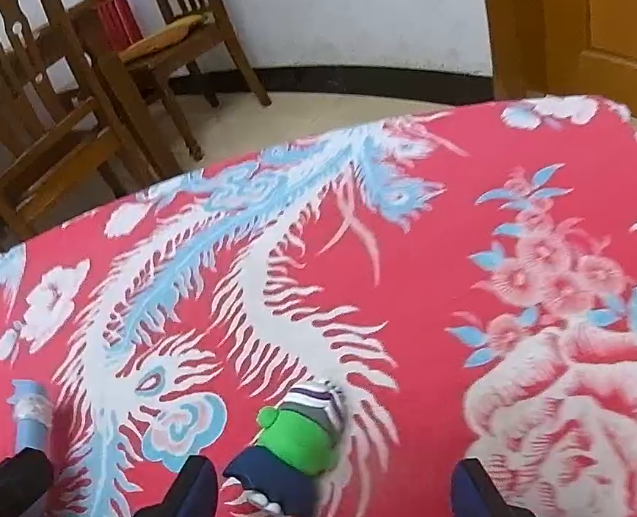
estimated depth of pixel <114, 23>	70.6 inches
range pixel <329, 389> to pixel <585, 306>	4.0 inches
greater camera distance (pixel <585, 306>, pixel <408, 123>)	pixel <408, 123>
pixel <458, 17> depth from viewpoint	45.6 inches
point-to-point distance pixel <501, 292>–pixel <408, 123>	5.8 inches
pixel <501, 292> distance to camera	6.5 inches
pixel <329, 389> distance from lens	5.4 inches
pixel <114, 23>–pixel <458, 17> distance	61.3 inches
